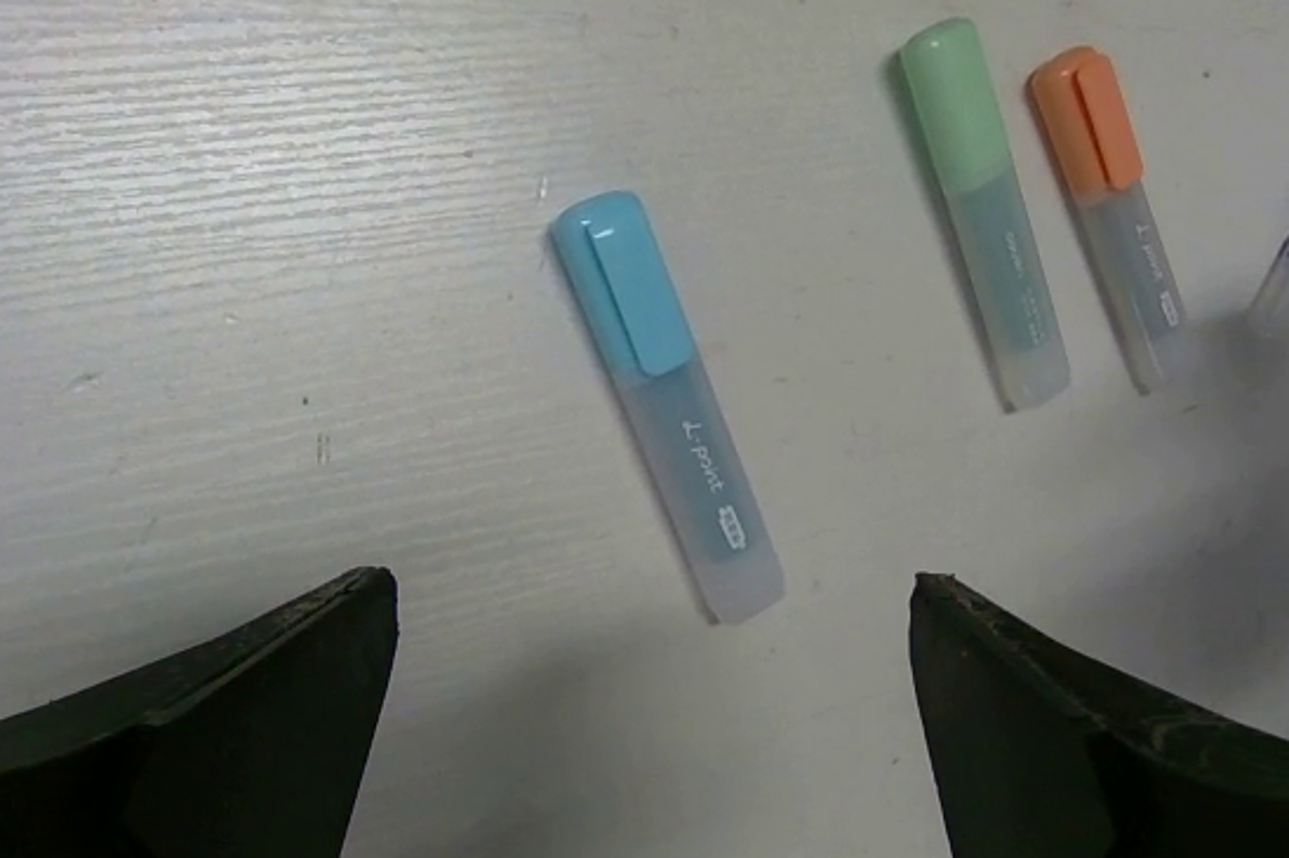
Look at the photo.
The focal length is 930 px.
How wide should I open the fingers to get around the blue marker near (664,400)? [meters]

0.023

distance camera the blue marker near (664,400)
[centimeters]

23.5

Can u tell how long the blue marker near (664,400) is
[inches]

4.7

